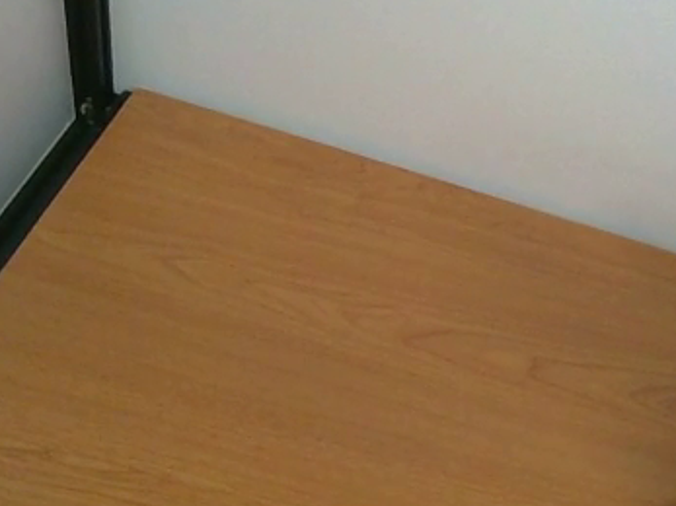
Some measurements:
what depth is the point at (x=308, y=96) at 28.9 inches.
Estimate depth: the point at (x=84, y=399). 20.8 inches.
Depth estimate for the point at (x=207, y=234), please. 25.7 inches.
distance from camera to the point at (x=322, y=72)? 28.1 inches.
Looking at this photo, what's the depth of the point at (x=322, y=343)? 23.5 inches.
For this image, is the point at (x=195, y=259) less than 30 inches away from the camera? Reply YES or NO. YES.
